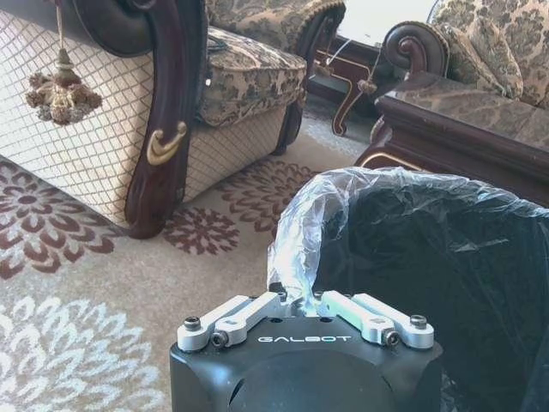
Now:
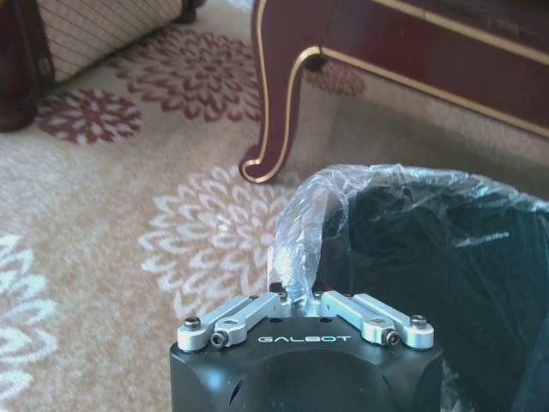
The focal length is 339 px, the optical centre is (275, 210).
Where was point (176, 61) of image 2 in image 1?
[268, 187]
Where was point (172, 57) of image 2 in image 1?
[265, 183]
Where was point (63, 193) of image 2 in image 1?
[176, 295]
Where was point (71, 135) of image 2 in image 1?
[186, 245]
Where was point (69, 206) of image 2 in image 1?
[180, 308]
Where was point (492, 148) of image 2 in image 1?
out of view
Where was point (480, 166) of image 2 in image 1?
out of view
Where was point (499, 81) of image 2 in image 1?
out of view
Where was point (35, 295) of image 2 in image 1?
[149, 384]
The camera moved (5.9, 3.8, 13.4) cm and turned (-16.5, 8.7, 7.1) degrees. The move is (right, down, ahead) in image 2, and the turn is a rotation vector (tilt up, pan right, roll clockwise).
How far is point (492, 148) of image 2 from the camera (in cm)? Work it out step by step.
Same point in image 1: out of view, so can't triangulate
Estimated depth ≈ 116.6 cm
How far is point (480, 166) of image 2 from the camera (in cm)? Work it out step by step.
Same point in image 1: out of view, so can't triangulate
Estimated depth ≈ 106.5 cm
